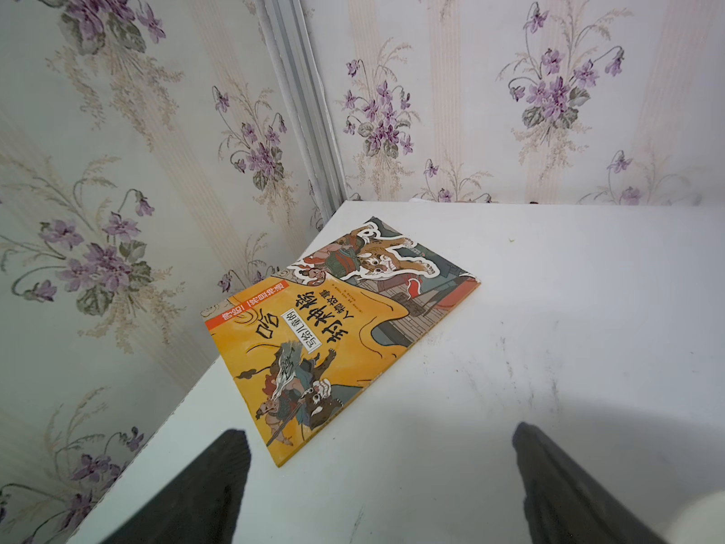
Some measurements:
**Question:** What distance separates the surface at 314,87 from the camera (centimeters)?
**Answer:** About 44.8 cm.

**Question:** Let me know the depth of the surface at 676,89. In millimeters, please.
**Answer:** The surface at 676,89 sits about 296 mm away.

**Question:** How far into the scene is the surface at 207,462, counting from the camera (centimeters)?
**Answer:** Estimated at 8.2 cm.

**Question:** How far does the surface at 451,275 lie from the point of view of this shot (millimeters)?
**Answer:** That's 312 mm.

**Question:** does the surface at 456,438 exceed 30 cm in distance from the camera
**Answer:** no

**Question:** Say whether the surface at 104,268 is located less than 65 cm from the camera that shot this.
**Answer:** yes

